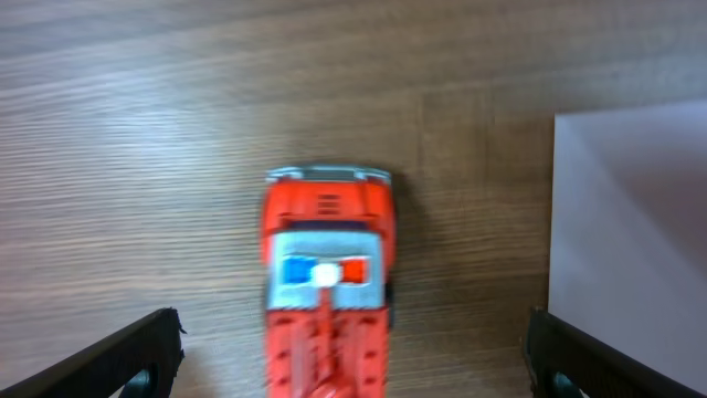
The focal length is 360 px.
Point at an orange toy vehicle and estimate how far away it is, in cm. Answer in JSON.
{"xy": [327, 238], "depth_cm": 12.9}
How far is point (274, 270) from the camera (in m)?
0.13
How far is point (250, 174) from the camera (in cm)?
18.7
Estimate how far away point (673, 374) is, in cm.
21.3
